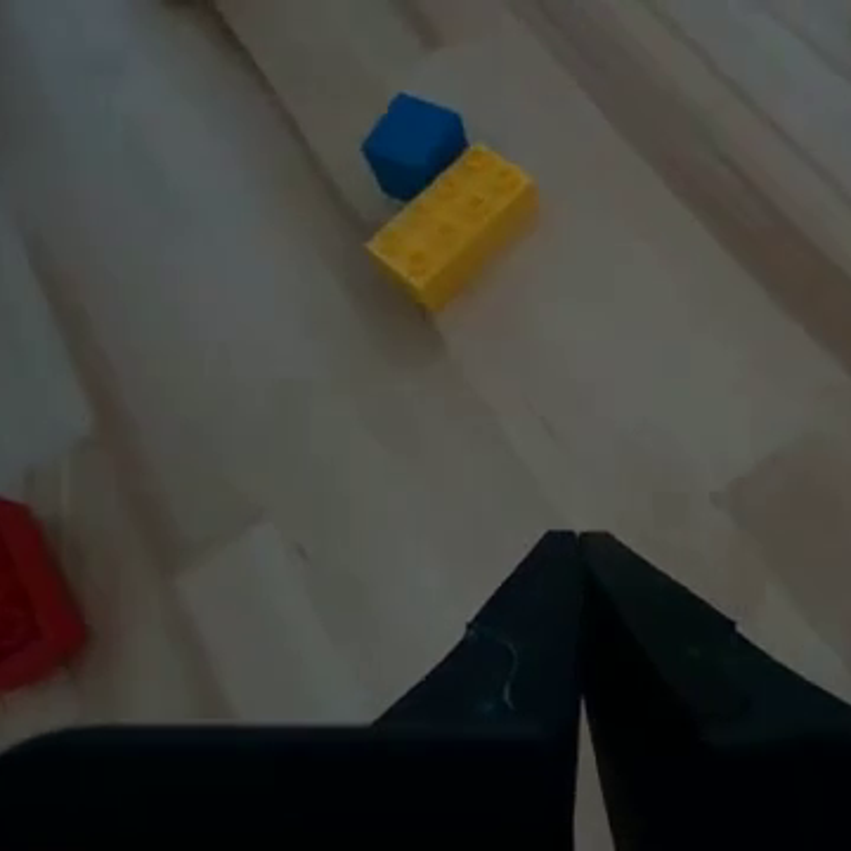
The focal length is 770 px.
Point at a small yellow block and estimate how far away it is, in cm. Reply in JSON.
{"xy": [466, 216], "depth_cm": 29.6}
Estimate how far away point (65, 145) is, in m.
0.375
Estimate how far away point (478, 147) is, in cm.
30.3
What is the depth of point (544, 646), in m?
0.070
